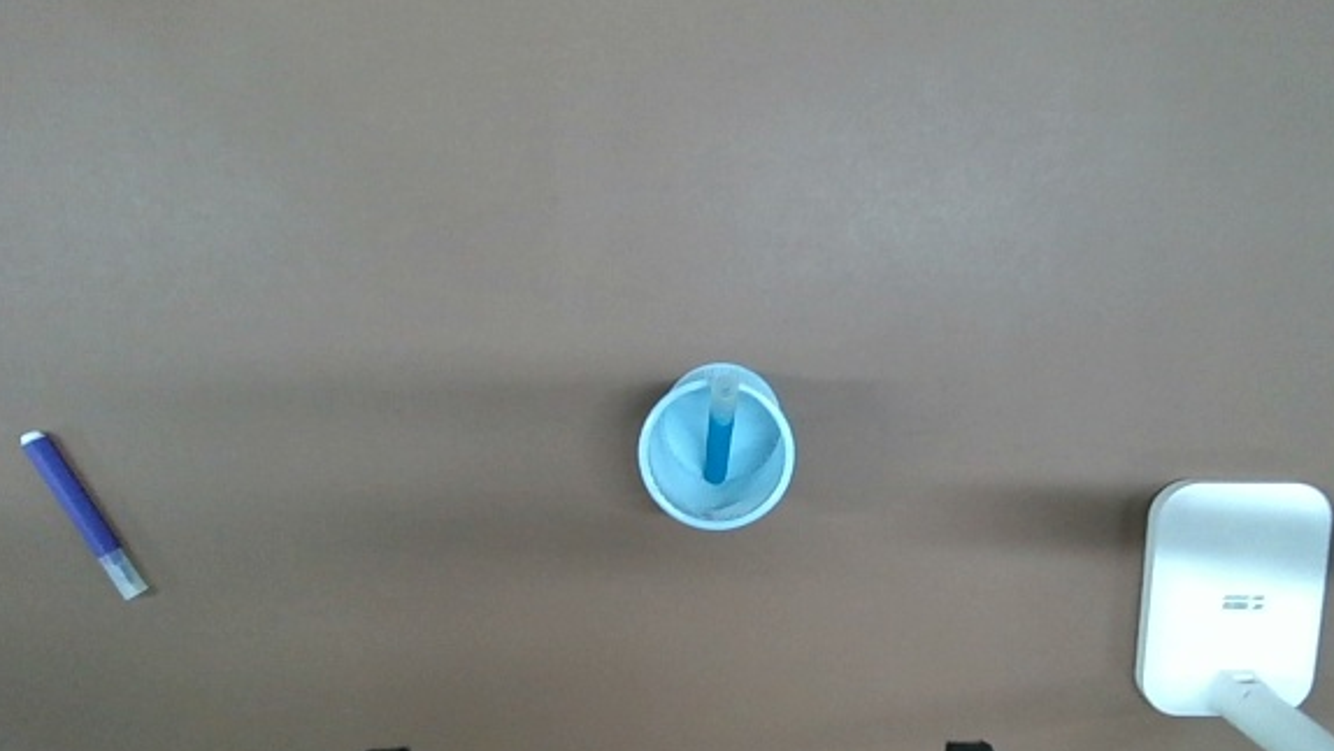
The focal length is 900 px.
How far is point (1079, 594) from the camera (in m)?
0.63
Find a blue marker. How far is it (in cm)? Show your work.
Pixel: (40, 445)
Endpoints: (30, 433), (137, 594)
Size in the image = √((137 - 30)² + (594 - 433)²) = 193 px
Real size ≈ 13.1 cm
Distance from the camera = focal length × real size / size in the image = 900 × 13.1 / 193 = 61.1 cm
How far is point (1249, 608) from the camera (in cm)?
60.8
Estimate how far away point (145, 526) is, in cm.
63.5
